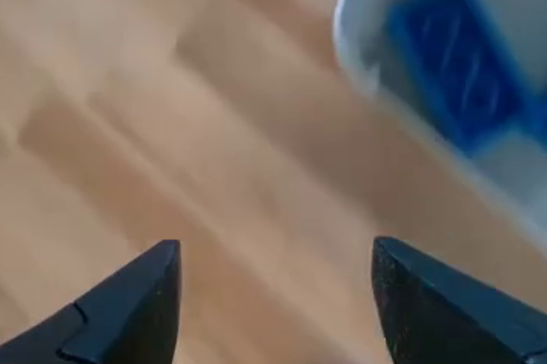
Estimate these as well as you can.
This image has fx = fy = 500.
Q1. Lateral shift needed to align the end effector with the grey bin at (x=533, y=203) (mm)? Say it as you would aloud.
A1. Right one hundred twenty-four millimetres.

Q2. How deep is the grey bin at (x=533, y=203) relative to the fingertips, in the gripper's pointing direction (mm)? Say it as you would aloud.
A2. One hundred nine millimetres.

